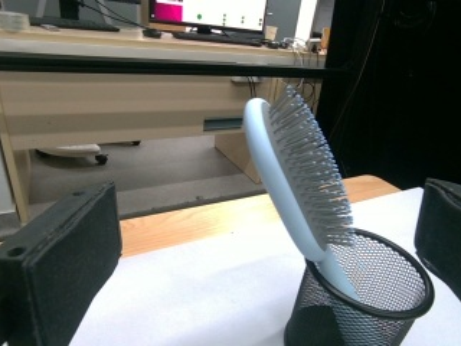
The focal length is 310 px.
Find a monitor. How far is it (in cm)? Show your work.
Location: (206, 15)
Endpoints: (150, 17), (264, 17)
Size in the image = 264 - 150 = 114 px
Real size ≈ 60.8 cm
Depth = focal length × real size / size in the image = 310 × 60.8 / 114 = 165.3 cm
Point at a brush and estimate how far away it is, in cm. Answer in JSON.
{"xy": [293, 159], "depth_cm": 18.1}
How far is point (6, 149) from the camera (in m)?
1.144
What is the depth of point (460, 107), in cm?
118.1
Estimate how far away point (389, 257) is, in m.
0.251
